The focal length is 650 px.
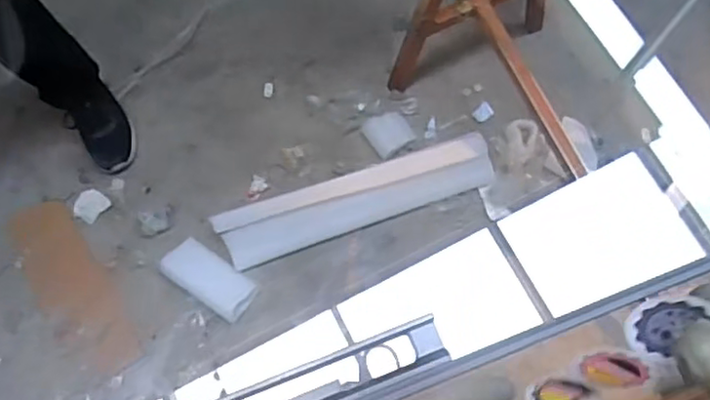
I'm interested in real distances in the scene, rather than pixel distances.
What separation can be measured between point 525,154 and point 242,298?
2.183 feet

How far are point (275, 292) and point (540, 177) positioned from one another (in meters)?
0.61

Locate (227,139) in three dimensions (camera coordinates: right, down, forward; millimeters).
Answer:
(-285, -136, 1447)

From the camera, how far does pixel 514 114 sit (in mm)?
1453

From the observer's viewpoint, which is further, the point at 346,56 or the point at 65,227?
the point at 346,56

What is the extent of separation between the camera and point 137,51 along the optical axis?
1.50 metres

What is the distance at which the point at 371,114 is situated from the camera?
4.716 ft

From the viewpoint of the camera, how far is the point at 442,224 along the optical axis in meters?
1.37

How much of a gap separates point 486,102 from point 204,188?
2.164 feet

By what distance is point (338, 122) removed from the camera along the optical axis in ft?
4.71

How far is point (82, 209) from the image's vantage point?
1.38 metres

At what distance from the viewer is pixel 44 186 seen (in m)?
1.41

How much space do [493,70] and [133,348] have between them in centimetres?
98.2

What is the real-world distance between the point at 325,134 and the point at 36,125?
650 mm

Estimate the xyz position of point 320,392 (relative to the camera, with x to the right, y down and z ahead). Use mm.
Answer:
(-22, 124, 417)

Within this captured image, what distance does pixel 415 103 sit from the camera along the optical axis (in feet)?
4.75

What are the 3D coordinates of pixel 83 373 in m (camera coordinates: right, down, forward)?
(-0.536, 0.342, 1.277)

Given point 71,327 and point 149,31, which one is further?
point 149,31

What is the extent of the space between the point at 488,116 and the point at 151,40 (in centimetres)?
79.8

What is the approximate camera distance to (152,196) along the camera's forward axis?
4.583 ft
